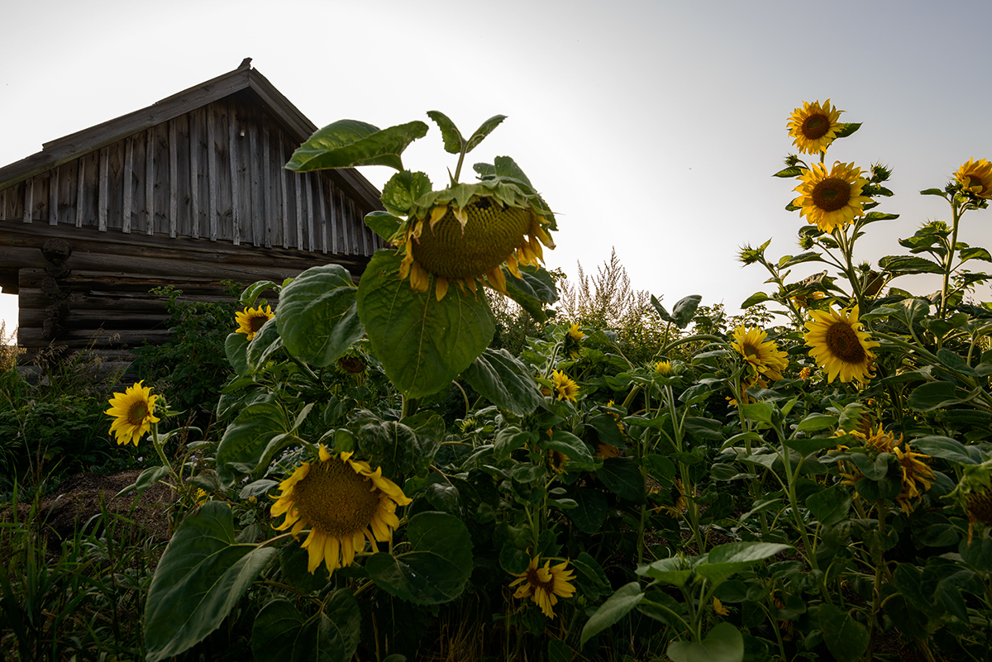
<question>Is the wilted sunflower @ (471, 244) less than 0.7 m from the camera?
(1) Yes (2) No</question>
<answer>(2)</answer>
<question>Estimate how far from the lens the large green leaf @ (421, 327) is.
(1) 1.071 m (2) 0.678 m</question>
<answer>(1)</answer>
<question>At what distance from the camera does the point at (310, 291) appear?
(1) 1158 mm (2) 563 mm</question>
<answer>(1)</answer>
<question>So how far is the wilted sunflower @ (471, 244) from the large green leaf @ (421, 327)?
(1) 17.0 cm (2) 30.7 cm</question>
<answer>(1)</answer>
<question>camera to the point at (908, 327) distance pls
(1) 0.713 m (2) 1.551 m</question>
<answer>(2)</answer>
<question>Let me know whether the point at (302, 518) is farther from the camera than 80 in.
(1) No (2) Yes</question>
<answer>(1)</answer>
